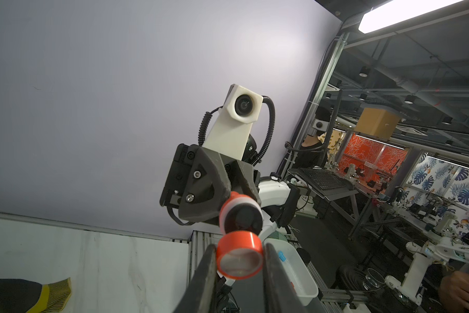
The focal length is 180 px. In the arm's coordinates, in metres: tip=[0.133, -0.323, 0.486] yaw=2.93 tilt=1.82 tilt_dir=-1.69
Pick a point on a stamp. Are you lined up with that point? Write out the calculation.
Stamp: at (240, 214)
Where the gripper would land if it went straight down: (241, 253)
Offset right in the picture ≈ -0.005 m
Offset up in the picture ≈ 0.011 m
Picture right, in the arm's axes = (cos(yaw), sin(yaw)) = (cos(2.93), sin(2.93)) = (-0.978, 0.210)
Picture up, in the arm's axes = (-sin(yaw), cos(yaw)) = (-0.210, -0.978)
Move = offset right · picture right + offset up · picture up = -0.005 · (-0.978, 0.210) + 0.011 · (-0.210, -0.978) = (0.003, -0.012) m
New position = tip + move = (0.133, -0.323) + (0.003, -0.012) = (0.136, -0.335) m
Length of the move = √(0.003² + (-0.012)²) = 0.012 m
Lined up (within 0.02 m)? 0.012 < 0.02, so yes
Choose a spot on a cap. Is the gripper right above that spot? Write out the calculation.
Cap: at (239, 260)
Where the gripper would land if it went straight down: (241, 253)
Offset right in the picture ≈ -0.002 m
Offset up in the picture ≈ -0.009 m
Picture right, in the arm's axes = (cos(yaw), sin(yaw)) = (cos(2.93), sin(2.93)) = (-0.978, 0.210)
Picture up, in the arm's axes = (-sin(yaw), cos(yaw)) = (-0.210, -0.978)
Move = offset right · picture right + offset up · picture up = -0.002 · (-0.978, 0.210) + (-0.009) · (-0.210, -0.978) = (0.004, 0.008) m
New position = tip + move = (0.133, -0.323) + (0.004, 0.008) = (0.137, -0.315) m
Length of the move = √(0.004² + 0.008²) = 0.009 m
Lined up (within 0.02 m)? 0.009 < 0.02, so yes
